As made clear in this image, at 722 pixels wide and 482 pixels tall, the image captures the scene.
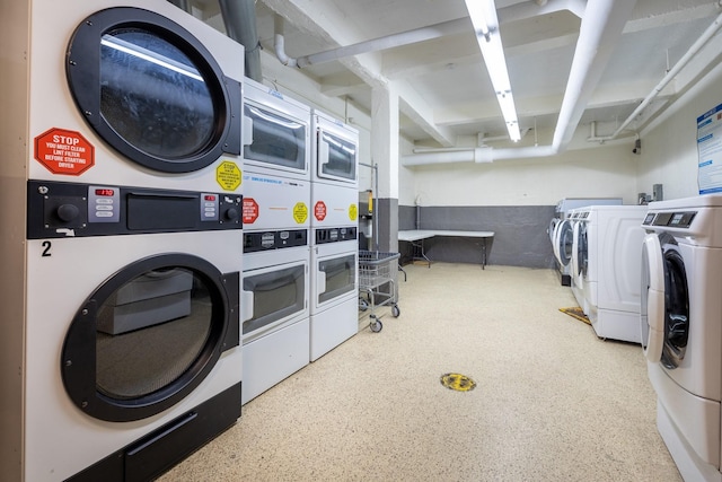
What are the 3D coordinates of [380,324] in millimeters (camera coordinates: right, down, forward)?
(183, 776, 2920)

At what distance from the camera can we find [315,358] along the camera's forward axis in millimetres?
2311

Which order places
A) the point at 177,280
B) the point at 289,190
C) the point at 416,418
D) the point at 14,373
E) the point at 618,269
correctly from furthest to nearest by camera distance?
the point at 618,269 → the point at 289,190 → the point at 416,418 → the point at 177,280 → the point at 14,373

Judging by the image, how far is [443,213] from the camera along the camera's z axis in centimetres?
741

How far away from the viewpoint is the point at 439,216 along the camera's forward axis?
7.46 m

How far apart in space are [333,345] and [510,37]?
126 inches

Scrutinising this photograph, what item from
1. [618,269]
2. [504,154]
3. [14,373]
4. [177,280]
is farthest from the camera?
[504,154]

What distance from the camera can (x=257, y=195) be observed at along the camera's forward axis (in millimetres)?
1836

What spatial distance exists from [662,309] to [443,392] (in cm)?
116

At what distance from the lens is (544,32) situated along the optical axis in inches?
112

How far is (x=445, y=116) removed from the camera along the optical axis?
5488 millimetres

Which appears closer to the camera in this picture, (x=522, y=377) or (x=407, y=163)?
(x=522, y=377)

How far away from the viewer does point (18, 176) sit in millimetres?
928

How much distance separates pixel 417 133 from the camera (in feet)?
22.8

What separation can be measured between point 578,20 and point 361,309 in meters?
3.39

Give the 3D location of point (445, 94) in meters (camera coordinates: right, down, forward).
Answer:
(1.29, -2.25, 4.83)

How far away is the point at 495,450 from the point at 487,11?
2407 millimetres

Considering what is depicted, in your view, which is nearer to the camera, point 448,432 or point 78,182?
point 78,182

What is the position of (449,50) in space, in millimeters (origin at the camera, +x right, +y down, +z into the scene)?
(903, -1943, 3203)

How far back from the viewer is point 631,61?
3.71 m

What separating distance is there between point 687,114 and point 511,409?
444 cm

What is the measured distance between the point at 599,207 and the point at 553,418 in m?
1.88

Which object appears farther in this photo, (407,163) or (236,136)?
(407,163)
